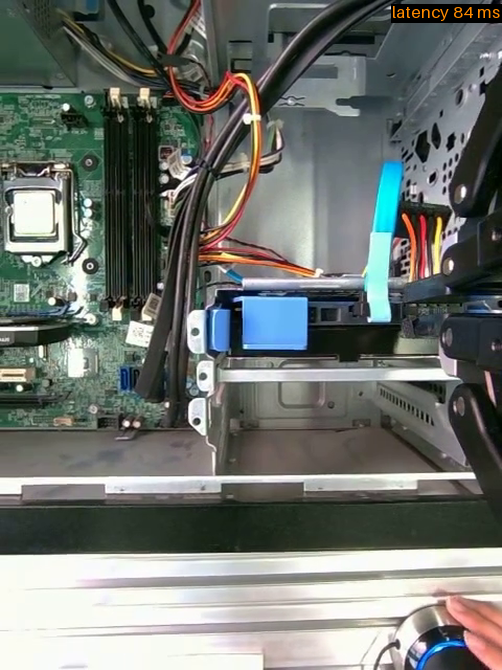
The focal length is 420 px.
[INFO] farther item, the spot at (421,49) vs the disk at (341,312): the spot at (421,49)
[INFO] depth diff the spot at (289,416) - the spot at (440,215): 15.2 centimeters
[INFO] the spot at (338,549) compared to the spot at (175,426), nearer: the spot at (338,549)
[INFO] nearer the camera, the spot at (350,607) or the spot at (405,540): the spot at (405,540)
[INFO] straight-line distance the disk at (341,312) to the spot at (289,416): 16.8 centimeters
